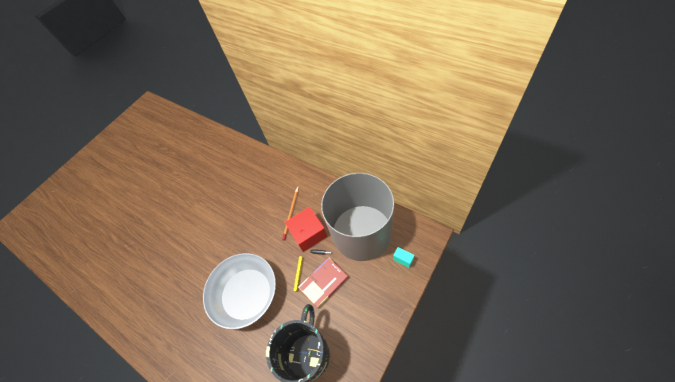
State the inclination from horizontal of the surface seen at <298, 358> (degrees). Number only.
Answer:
0
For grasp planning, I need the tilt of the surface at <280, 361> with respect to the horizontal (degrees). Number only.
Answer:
87
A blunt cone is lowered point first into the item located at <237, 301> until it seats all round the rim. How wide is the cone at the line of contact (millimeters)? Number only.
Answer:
148
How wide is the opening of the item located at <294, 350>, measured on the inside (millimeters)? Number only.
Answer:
86
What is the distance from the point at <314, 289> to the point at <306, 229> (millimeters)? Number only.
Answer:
126
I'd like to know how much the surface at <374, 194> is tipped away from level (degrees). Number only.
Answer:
89
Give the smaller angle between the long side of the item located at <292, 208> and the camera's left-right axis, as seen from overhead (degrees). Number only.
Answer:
80
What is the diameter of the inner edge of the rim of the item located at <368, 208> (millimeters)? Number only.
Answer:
135
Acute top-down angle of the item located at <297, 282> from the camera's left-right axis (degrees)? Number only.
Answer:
84
